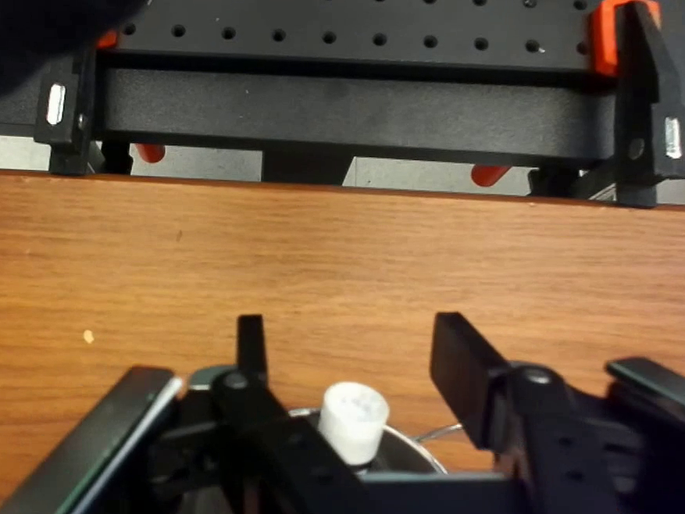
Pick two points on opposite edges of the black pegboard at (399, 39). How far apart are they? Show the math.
Real span: about 23.6 cm
Opposite edges: (119, 39), (588, 39)
Span in pixels = 588 - 119 = 469 px
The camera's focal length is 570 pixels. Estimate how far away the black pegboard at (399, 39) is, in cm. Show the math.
Distance = focal length * real span / span in pixels = 570 * 23.6 / 469 = 28.7 cm
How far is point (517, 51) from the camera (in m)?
0.287
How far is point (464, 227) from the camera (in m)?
0.261
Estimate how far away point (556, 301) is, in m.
0.256
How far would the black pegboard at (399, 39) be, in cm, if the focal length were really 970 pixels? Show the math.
Distance = focal length * real span / span in pixels = 970 * 23.6 / 469 = 48.8 cm
